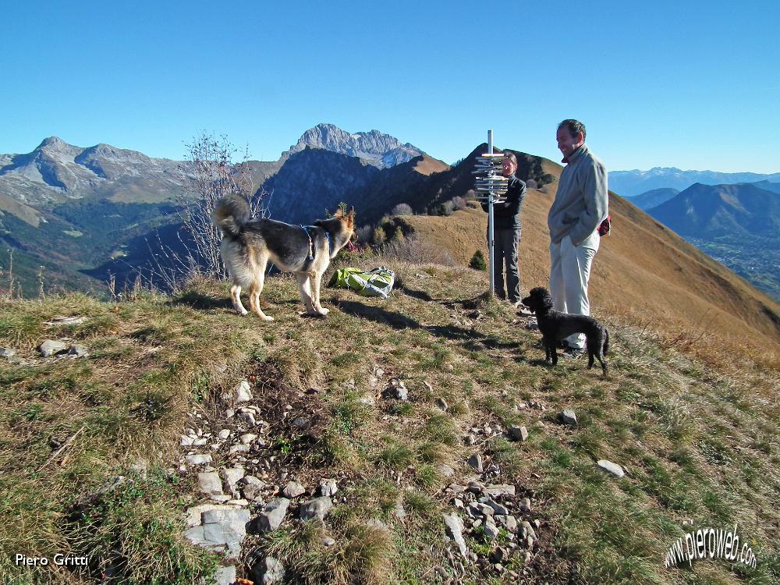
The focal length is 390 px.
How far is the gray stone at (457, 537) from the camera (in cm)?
311.1
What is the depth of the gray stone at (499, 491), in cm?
363.7
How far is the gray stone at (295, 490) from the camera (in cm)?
321.9
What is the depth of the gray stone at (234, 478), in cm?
328.5
